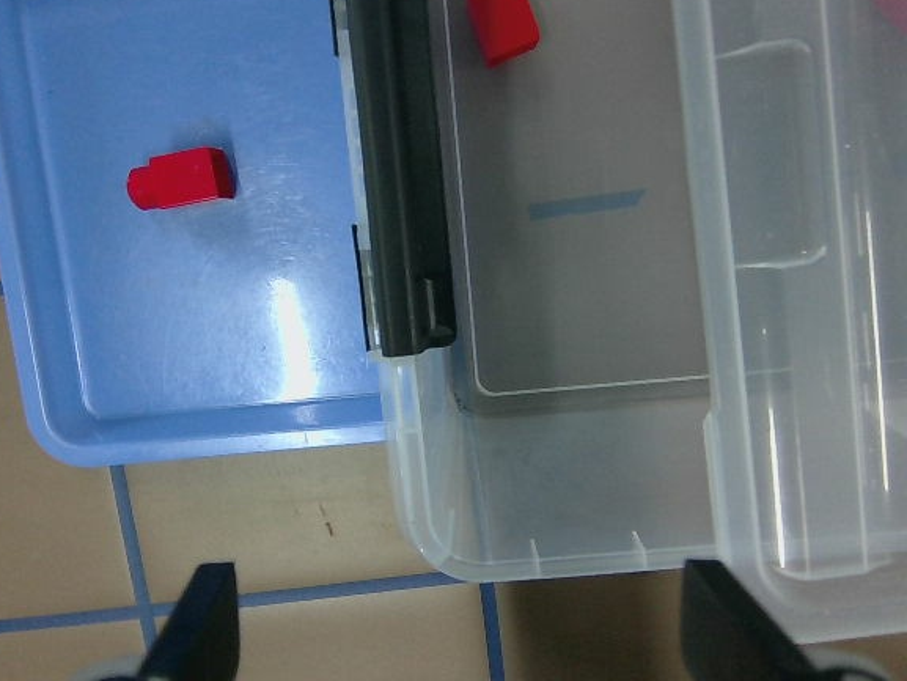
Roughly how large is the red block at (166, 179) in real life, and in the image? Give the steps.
Real span ≈ 6.0 cm
Opposite edges: (128, 186), (229, 170)
Apparent span = sqrt((229 - 128)^2 + (186 - 170)^2) = 102 px
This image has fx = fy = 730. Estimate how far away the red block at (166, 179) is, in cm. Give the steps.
Depth = focal length * real span / apparent span = 730 * 6.0 / 102 = 42.9 cm
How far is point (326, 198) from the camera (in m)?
0.46
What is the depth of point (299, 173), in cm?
46.2
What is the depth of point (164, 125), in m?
0.46
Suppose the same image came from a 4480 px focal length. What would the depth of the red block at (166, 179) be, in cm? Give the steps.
Depth = focal length * real span / apparent span = 4480 * 6.0 / 102 = 263.5 cm
